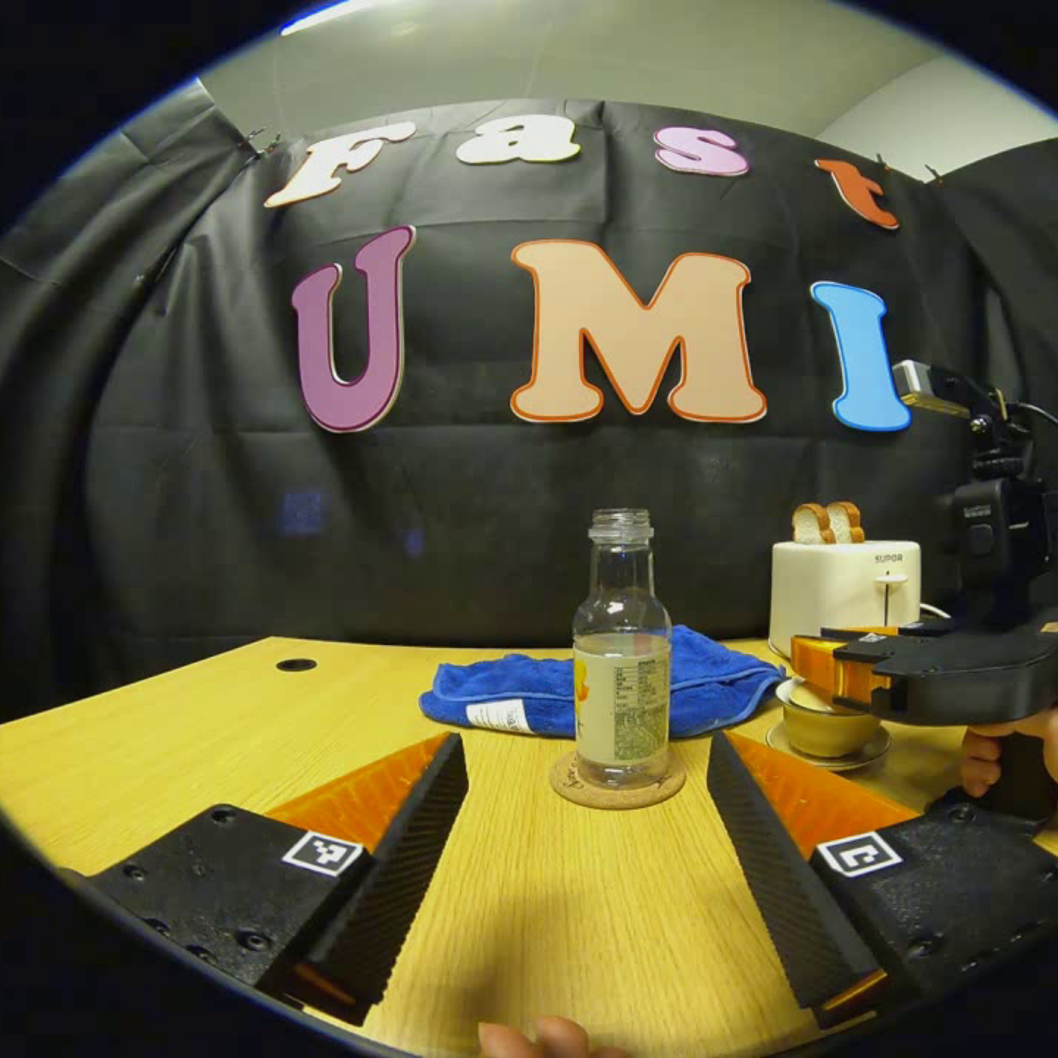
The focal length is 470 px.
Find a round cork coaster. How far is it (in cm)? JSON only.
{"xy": [587, 795], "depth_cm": 25.6}
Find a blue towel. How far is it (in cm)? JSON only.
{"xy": [509, 692], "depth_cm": 39.0}
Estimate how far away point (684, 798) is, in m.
0.25
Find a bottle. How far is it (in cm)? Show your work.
Location: (620, 622)
Endpoints: (573, 648), (669, 648)
Span in the image = 669 - 573 = 96 px
Actual span: about 5.4 cm
Depth = focal length * actual span / span in the image = 470 * 5.4 / 96 = 26.4 cm
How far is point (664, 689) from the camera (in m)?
0.27
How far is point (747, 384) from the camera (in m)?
0.59
